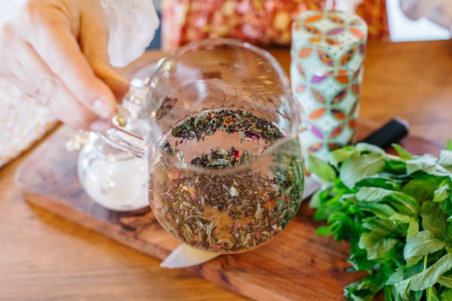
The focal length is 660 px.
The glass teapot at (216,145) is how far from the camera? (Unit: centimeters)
47.7 cm
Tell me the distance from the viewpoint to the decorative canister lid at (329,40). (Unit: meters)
0.604 m
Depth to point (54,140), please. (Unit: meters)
0.720 m
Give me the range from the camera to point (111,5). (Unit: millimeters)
588 mm
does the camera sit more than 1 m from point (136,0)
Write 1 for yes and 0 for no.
0
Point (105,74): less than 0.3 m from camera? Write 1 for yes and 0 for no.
0
